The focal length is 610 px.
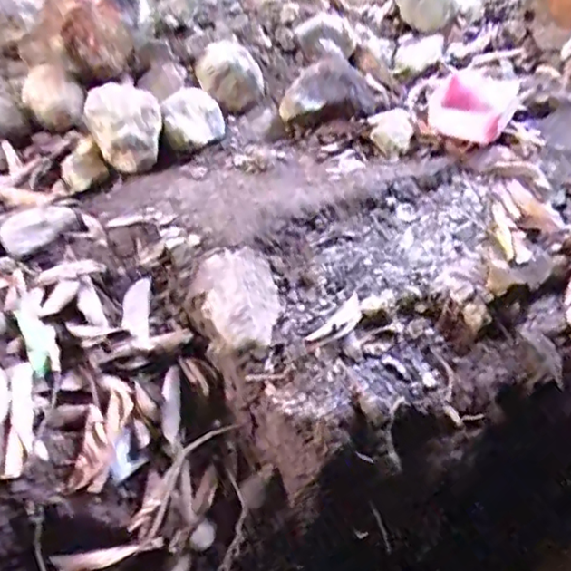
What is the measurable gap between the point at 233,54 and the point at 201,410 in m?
0.596

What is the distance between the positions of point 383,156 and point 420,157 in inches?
2.19

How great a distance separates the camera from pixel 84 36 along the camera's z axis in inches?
37.63

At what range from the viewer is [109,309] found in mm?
796

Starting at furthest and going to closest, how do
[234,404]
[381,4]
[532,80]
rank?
[381,4], [532,80], [234,404]

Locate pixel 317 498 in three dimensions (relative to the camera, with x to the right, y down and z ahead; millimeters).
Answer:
(39, 258, 739)

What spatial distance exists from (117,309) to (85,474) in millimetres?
225

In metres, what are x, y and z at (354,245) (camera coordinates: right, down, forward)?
(0.093, -0.054, 0.816)

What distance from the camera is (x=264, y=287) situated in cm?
76.8

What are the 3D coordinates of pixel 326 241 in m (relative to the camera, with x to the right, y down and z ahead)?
(0.055, -0.059, 0.817)

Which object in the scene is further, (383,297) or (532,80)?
(532,80)

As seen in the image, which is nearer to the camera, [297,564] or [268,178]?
[297,564]

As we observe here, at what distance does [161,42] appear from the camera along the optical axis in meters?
1.035

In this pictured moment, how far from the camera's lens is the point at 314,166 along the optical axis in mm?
934

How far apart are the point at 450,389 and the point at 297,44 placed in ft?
2.166

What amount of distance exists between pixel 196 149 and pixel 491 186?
17.59 inches

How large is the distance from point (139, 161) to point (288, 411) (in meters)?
0.446

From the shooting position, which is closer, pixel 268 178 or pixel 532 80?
pixel 268 178

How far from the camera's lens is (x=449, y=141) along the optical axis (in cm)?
96.1

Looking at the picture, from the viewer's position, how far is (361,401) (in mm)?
702

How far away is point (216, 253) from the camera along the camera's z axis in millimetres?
783

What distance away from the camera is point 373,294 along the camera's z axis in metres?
0.774

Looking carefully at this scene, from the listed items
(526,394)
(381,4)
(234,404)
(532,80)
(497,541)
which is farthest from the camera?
(381,4)
